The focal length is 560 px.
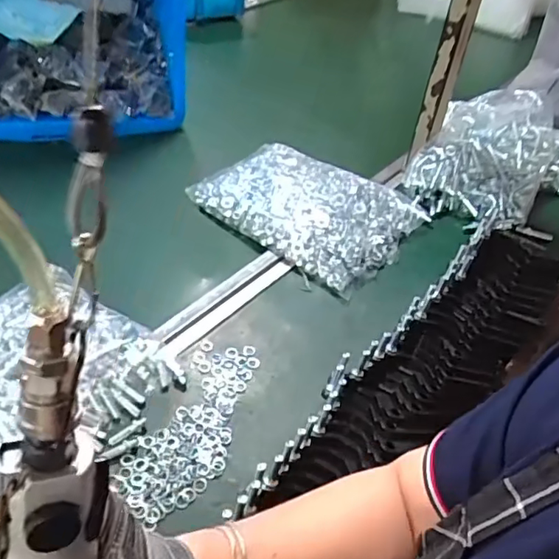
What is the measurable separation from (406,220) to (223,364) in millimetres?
350

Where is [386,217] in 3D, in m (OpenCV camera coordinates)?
(0.146, -0.084, 0.764)

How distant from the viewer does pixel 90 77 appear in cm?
87.3

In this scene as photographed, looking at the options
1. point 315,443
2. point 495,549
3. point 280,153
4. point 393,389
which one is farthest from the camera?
point 280,153

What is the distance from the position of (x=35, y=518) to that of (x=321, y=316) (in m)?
0.448

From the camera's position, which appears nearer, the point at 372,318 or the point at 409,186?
the point at 372,318

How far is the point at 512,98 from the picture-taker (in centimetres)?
93.2

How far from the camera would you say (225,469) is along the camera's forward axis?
506 mm

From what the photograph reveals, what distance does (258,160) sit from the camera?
82.2cm

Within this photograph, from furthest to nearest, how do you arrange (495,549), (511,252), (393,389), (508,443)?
(511,252)
(393,389)
(508,443)
(495,549)

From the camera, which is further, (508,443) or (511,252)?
(511,252)

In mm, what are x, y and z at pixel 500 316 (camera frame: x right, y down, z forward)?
(258, 43, 651)

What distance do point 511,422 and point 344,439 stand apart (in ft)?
0.719

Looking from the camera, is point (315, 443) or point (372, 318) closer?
point (315, 443)

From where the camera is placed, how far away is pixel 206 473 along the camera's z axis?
500 mm

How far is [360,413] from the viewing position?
544mm

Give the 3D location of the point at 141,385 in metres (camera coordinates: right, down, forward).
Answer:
(-0.135, 0.104, 0.546)

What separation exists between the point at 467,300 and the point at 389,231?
0.484 feet

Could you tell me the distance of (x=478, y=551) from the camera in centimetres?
27.4

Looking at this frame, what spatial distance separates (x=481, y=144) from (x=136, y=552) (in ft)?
2.523

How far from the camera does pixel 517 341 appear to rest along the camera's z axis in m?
0.631

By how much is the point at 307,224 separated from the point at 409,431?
29.2 centimetres

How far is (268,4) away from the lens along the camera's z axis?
1.495m
